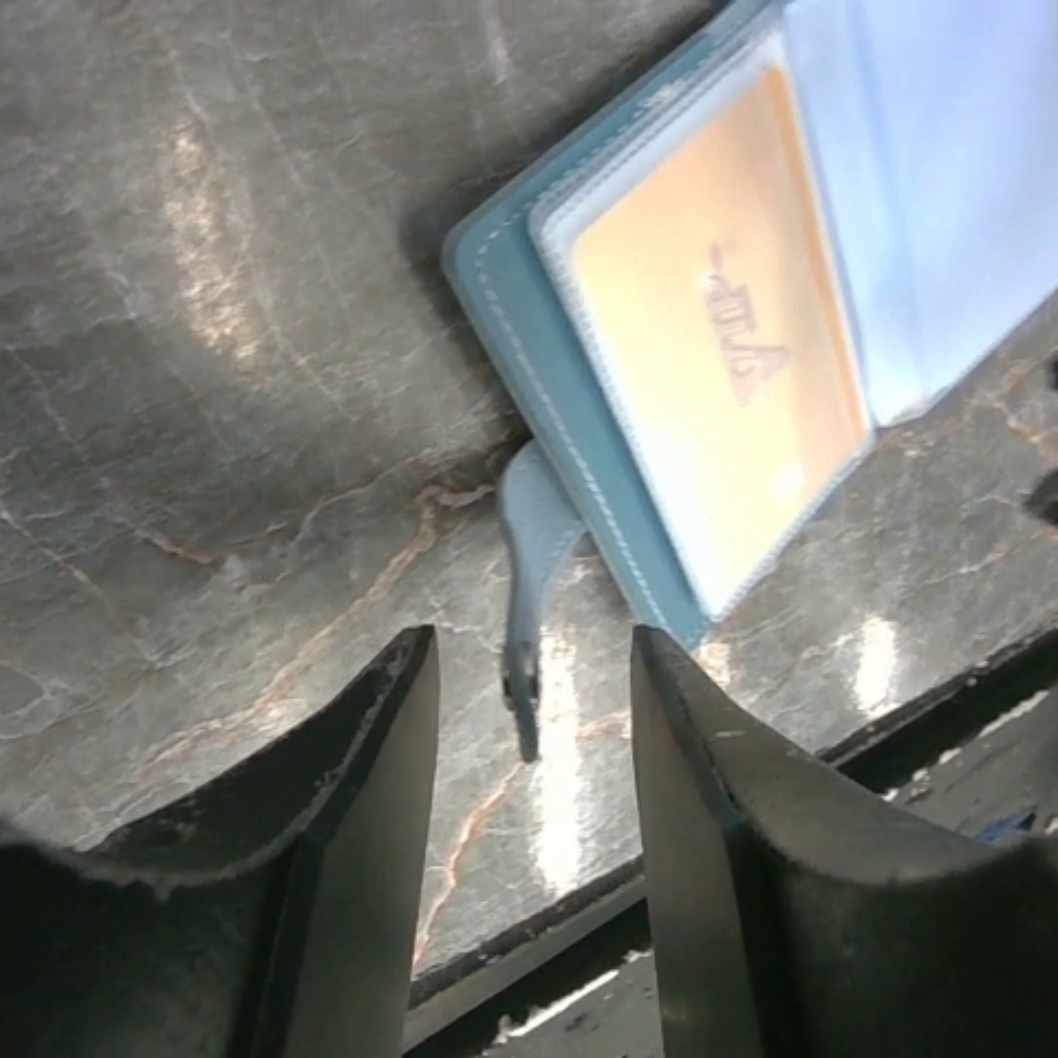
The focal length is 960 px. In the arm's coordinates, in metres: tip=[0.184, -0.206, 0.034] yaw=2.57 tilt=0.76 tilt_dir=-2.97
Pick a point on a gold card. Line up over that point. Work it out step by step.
Gold card: at (721, 331)
Where the gripper would land: (446, 588)
Offset right in the image ≈ 0.050 m
Offset up in the image ≈ 0.042 m
Image right, in the arm's axes = (cos(yaw), sin(yaw)) = (cos(2.57), sin(2.57)) = (-0.841, 0.541)
Image up, in the arm's axes = (-sin(yaw), cos(yaw)) = (-0.541, -0.841)
Move = offset right × image right + offset up × image up = 0.050 × (-0.841, 0.541) + 0.042 × (-0.541, -0.841) = (-0.065, -0.008) m
Target = tip + move = (0.184, -0.206) + (-0.065, -0.008) = (0.119, -0.214) m
Length of the move = √((-0.065)² + (-0.008)²) = 0.065 m
Lined up to begin with (within 0.02 m)? 0.065 ≥ 0.02, so no
